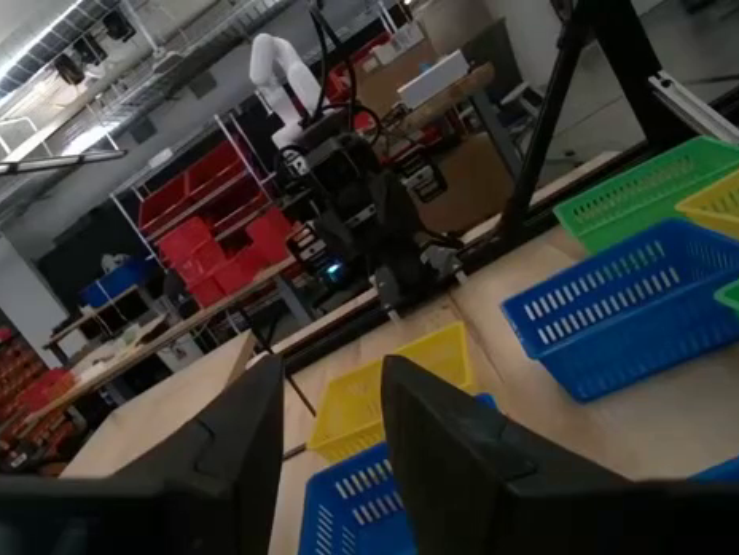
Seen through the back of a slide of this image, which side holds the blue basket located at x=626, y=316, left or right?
left

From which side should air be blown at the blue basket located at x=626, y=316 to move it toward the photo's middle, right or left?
right

